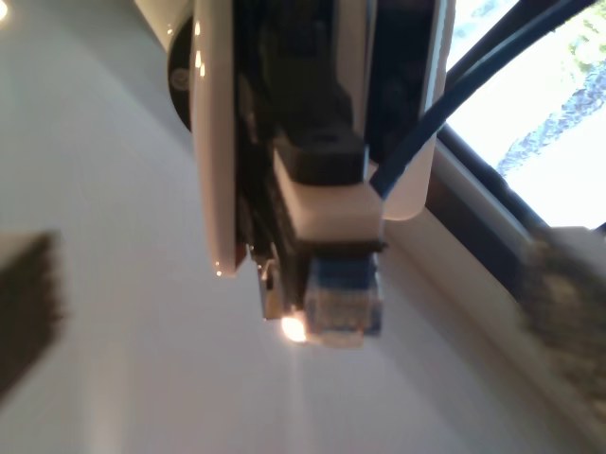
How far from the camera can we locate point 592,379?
9.4cm

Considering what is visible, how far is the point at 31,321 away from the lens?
10.8cm

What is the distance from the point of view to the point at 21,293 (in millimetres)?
104

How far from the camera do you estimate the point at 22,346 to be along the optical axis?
0.104m

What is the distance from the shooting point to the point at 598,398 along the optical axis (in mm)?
94
